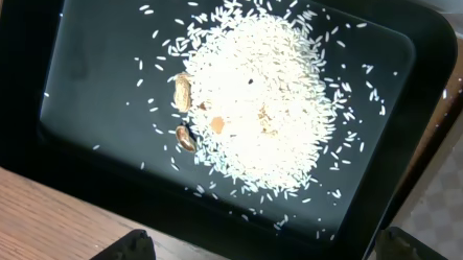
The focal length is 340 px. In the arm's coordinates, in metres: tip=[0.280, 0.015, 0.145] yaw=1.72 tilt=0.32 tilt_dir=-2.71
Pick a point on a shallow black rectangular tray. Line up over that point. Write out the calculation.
Shallow black rectangular tray: pixel (24, 53)
Where the gripper would land: (279, 141)
Offset right in the image ≈ -0.181 m
Offset up in the image ≈ 0.062 m
Image right, in the arm's axes = (cos(yaw), sin(yaw)) = (cos(1.72), sin(1.72)) = (-0.149, 0.989)
Image up, in the arm's axes = (-sin(yaw), cos(yaw)) = (-0.989, -0.149)
Move = offset right · image right + offset up · image up = -0.181 · (-0.149, 0.989) + 0.062 · (-0.989, -0.149) = (-0.034, -0.188) m
New position = tip + move = (0.280, 0.015) + (-0.034, -0.188) = (0.246, -0.173) m
Length of the move = √((-0.034)² + (-0.188)²) = 0.191 m
Lined up before moving (within 0.02 m)? 0.191 ≥ 0.02, so no
